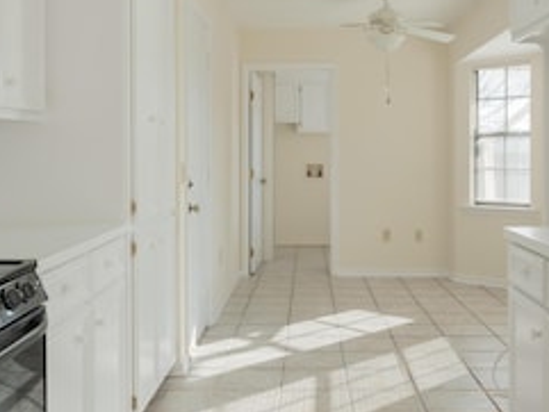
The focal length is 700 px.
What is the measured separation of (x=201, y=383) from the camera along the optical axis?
3797 mm

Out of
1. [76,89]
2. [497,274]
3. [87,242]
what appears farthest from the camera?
[497,274]

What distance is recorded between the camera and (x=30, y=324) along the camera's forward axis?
6.03 ft

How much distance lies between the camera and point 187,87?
4.16 m

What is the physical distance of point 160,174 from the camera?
3.49 meters

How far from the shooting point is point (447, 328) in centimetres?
484

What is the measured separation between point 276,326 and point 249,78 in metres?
2.89

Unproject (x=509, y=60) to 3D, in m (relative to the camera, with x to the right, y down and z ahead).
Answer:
(2.10, -1.31, 6.08)

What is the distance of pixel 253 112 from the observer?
721 centimetres

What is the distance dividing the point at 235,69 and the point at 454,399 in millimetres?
3953

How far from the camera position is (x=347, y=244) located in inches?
273

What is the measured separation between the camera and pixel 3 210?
2873 millimetres

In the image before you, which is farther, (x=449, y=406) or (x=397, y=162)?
(x=397, y=162)

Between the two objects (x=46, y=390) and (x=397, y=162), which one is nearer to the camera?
(x=46, y=390)

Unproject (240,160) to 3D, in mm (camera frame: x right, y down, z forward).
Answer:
(-311, -438, 6529)

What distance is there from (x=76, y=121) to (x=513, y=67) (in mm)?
4468

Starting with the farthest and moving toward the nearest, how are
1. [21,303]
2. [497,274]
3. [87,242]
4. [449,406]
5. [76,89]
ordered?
[497,274] > [449,406] > [76,89] > [87,242] > [21,303]

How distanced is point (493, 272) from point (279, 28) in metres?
3.10

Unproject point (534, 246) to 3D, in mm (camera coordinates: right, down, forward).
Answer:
(861, 132, 2273)

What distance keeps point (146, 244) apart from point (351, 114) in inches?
158

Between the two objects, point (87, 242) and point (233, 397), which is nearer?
point (87, 242)

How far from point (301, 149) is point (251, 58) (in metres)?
2.80

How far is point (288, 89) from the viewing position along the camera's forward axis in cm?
885
